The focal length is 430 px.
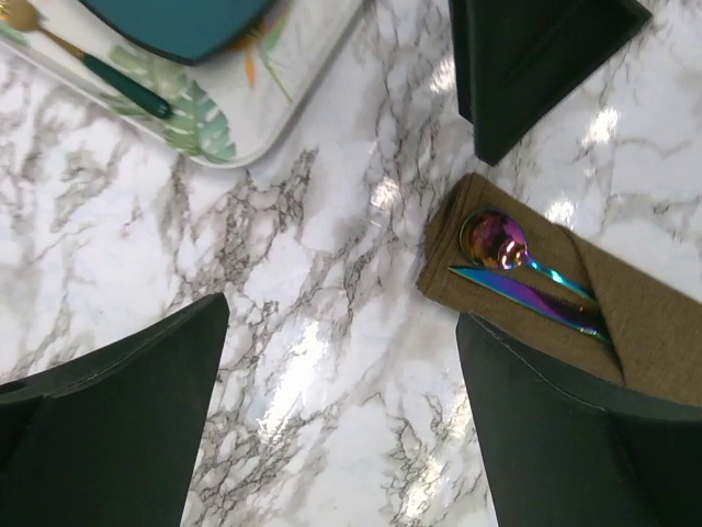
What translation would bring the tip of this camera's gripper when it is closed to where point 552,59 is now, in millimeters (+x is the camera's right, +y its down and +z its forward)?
(85, -102, 20)

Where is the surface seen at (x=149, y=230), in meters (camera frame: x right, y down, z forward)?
(-0.161, -0.030, 0.336)

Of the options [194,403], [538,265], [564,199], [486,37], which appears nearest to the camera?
[194,403]

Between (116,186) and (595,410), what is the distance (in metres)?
0.36

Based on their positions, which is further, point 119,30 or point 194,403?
point 119,30

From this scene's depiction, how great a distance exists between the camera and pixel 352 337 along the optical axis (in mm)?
326

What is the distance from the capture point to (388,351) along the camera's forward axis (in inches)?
12.77

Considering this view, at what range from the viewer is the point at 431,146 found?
32.8cm

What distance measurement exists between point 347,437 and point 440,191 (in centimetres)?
19.9

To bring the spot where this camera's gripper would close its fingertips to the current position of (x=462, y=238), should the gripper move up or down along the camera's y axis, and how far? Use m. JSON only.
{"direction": "up", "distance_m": 0.039}

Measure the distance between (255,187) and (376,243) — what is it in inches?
4.09

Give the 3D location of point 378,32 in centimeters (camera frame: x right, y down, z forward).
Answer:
(1.9, -18.4, 33.2)

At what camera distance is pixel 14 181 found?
1.128 ft

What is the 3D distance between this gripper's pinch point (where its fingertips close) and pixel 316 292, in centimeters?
18.0

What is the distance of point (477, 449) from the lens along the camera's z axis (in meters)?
0.32

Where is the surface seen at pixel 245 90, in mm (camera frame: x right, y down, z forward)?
(-84, -138, 331)

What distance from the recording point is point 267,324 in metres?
0.33

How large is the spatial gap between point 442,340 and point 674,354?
154 mm

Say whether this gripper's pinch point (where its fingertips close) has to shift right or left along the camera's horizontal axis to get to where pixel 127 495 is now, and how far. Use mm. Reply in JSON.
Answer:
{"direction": "left", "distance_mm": 41}

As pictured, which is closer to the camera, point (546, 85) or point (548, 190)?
point (546, 85)

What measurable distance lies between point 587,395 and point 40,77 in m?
0.44

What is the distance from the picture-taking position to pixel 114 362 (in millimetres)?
97

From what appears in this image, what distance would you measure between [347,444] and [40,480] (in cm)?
28.0

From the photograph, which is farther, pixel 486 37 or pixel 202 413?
pixel 486 37

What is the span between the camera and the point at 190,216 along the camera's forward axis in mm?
335

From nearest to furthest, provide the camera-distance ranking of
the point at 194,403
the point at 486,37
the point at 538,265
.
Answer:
the point at 194,403
the point at 486,37
the point at 538,265

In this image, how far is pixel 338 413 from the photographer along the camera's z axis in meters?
0.33
